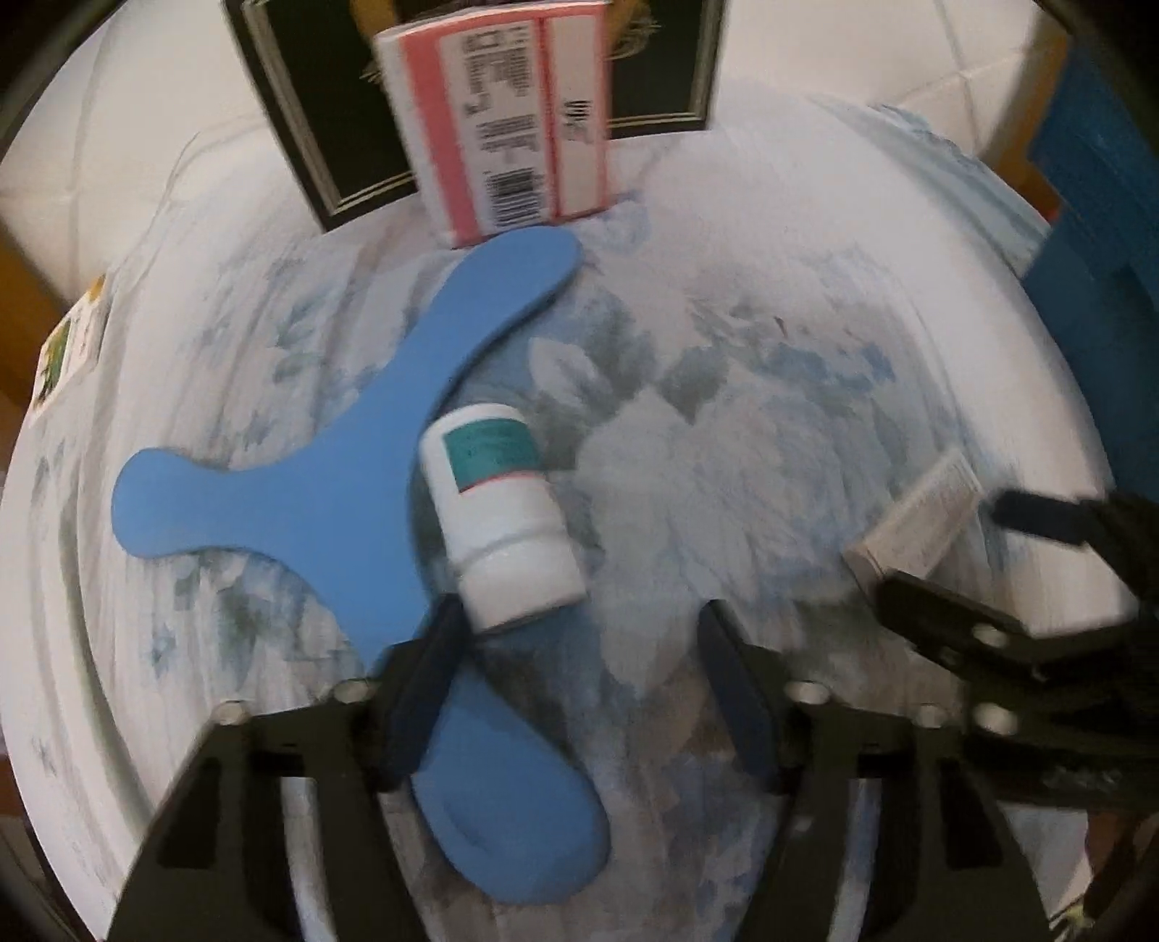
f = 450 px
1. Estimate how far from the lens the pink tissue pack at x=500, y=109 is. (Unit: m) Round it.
around 0.12 m
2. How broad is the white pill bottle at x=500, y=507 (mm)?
around 34 mm
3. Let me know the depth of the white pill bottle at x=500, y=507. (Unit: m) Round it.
around 0.12 m
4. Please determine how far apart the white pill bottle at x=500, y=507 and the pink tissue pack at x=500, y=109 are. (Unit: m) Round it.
around 0.15 m
